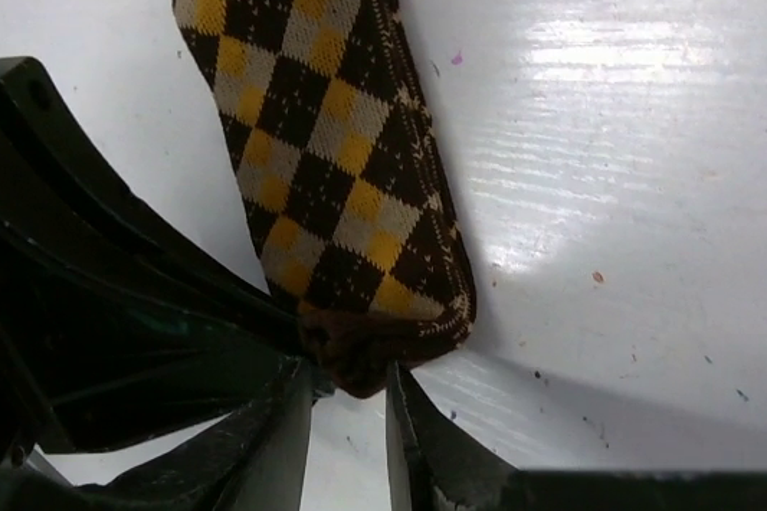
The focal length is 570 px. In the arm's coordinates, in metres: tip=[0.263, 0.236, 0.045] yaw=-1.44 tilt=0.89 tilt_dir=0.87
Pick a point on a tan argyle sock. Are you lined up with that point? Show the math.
Tan argyle sock: at (300, 49)
Going straight down, the gripper lands at: (397, 354)
Offset right in the picture ~ -0.038 m
Offset up in the picture ~ 0.088 m
Picture right, in the arm's axes = (cos(yaw), sin(yaw)) = (cos(-1.44), sin(-1.44)) = (0.130, -0.991)
Picture up, in the arm's axes = (-sin(yaw), cos(yaw)) = (0.991, 0.130)
Move = offset right * picture right + offset up * picture up = -0.038 * (0.130, -0.991) + 0.088 * (0.991, 0.130) = (0.082, 0.049) m
Target = tip + move = (0.263, 0.236) + (0.082, 0.049) = (0.345, 0.285) m
Distance to move = sqrt(0.082**2 + 0.049**2) = 0.096 m
Lined up (within 0.02 m)? 0.096 >= 0.02, so no
